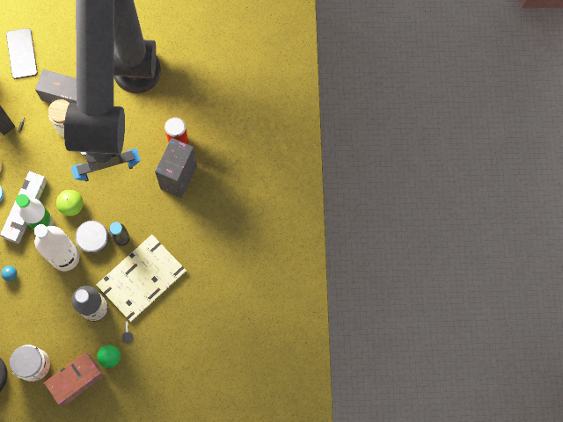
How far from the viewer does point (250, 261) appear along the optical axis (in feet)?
8.113

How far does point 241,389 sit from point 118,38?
0.923 m

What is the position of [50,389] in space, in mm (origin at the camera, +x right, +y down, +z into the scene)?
(-562, 433, 2301)

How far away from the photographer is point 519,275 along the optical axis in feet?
11.070

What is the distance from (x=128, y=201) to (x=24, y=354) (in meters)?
0.479

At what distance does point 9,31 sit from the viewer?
259.8 cm

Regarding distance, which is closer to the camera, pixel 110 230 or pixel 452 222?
pixel 110 230

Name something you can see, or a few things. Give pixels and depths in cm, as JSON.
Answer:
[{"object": "jar", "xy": [29, 363], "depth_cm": 229.4}, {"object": "box", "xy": [14, 218], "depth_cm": 244.0}]

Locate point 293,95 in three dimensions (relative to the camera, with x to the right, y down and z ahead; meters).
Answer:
(0.033, -0.317, 2.591)

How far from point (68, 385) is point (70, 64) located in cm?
87.6

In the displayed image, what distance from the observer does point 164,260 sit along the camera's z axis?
2.452 m

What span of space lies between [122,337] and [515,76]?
1.914 m

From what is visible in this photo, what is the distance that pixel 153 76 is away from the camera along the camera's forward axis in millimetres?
2521

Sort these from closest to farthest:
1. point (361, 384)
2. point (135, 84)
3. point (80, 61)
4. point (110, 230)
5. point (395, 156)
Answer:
point (80, 61)
point (110, 230)
point (135, 84)
point (361, 384)
point (395, 156)

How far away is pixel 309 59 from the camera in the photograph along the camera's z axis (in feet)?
8.593

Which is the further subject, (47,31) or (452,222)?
(452,222)

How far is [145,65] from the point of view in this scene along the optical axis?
2.459 m

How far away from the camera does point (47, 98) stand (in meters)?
2.528
